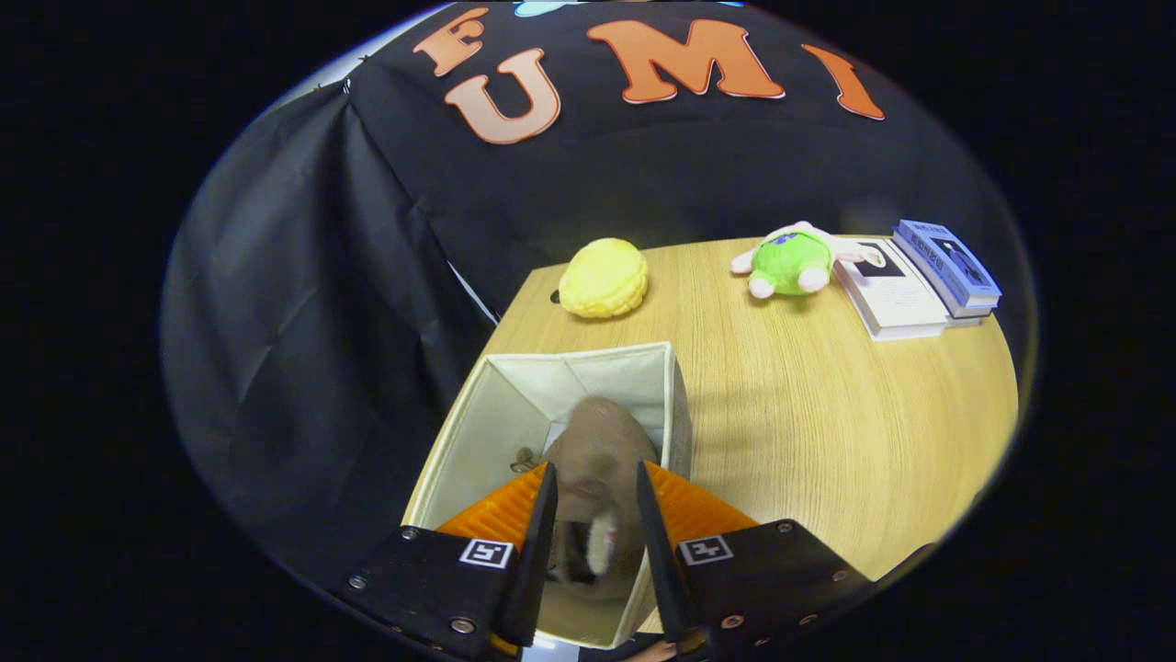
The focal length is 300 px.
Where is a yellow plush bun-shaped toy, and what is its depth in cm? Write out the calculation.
Pixel: (604, 278)
Edges: (559, 279), (649, 279)
Apparent span = 649 − 559 = 90 px
Physical span ≈ 14.8 cm
Depth = focal length × physical span ÷ apparent span = 300 × 14.8 ÷ 90 = 49.3 cm
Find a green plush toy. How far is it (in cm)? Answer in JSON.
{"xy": [790, 261], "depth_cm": 34.6}
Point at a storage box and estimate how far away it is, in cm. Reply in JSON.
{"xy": [477, 432], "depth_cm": 26.3}
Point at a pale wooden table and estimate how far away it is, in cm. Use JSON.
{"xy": [828, 405], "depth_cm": 28.4}
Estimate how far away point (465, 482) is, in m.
0.235
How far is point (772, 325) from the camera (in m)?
0.400
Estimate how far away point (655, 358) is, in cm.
22.7
